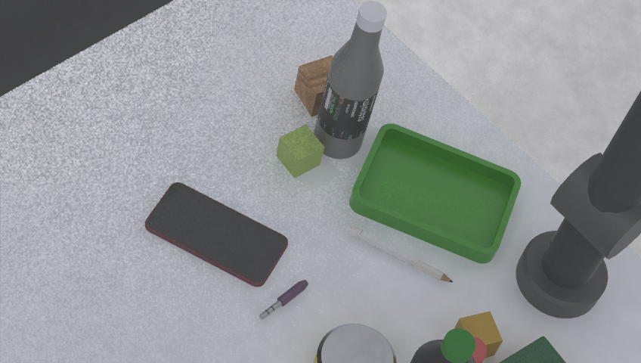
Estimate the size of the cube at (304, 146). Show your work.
Physical span ≈ 5.1 cm
Endpoints: (283, 164), (316, 137)
Span in the image = √((316 - 283)² + (164 - 137)²) = 43 px
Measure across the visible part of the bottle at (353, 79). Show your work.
Physical span ≈ 5.8 cm
Endpoints: (329, 73), (379, 86)
Span in the image = √((379 - 329)² + (86 - 73)²) = 52 px
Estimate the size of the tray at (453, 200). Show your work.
Physical span ≈ 18.0 cm
Endpoints: (364, 164), (507, 222)
Span in the image = √((507 - 364)² + (222 - 164)²) = 154 px
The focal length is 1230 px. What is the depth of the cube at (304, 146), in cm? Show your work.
Depth = focal length · physical span / span in the image = 1230 · 5.1 / 43 = 145.9 cm
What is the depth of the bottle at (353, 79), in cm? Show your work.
Depth = focal length · physical span / span in the image = 1230 · 5.8 / 52 = 137.2 cm
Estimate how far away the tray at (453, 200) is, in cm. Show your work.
Depth = focal length · physical span / span in the image = 1230 · 18.0 / 154 = 143.8 cm
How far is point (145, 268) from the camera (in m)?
1.354
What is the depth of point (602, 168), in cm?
122.9
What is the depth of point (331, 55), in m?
1.505
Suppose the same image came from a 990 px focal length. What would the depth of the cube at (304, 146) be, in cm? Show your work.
Depth = focal length · physical span / span in the image = 990 · 5.1 / 43 = 117.4 cm
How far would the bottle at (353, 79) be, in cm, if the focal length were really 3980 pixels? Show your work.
Depth = focal length · physical span / span in the image = 3980 · 5.8 / 52 = 443.9 cm
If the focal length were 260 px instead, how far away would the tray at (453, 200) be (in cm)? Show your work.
Depth = focal length · physical span / span in the image = 260 · 18.0 / 154 = 30.4 cm
